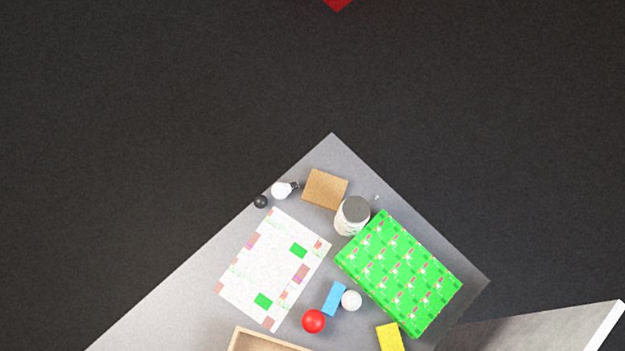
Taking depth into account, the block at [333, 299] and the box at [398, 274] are 0.20m apart.
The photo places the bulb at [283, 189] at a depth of 1.43m.
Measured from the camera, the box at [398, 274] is 1.36m away.
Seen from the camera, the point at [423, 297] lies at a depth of 1.35m.
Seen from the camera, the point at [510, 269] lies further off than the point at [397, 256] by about 0.97m.
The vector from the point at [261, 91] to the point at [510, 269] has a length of 1.56m.
